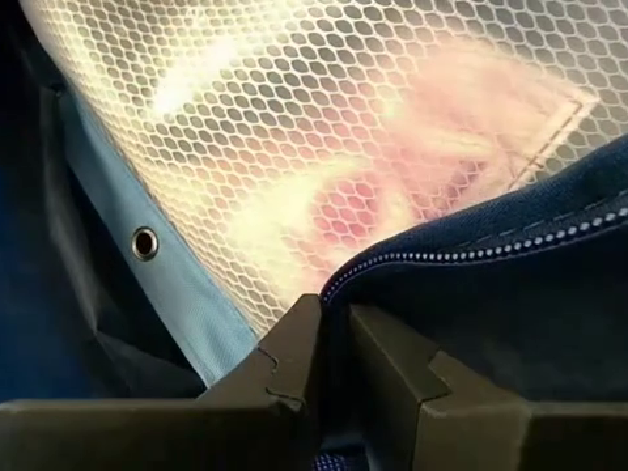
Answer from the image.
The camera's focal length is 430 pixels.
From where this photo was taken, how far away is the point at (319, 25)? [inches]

About 5.3 in.

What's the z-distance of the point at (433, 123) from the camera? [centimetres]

About 13.0 cm.

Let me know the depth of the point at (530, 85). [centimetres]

About 12.4 cm.

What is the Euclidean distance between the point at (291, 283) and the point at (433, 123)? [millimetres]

About 66 mm.

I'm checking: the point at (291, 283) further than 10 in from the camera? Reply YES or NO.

NO.

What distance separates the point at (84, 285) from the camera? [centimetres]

About 16.8 cm.

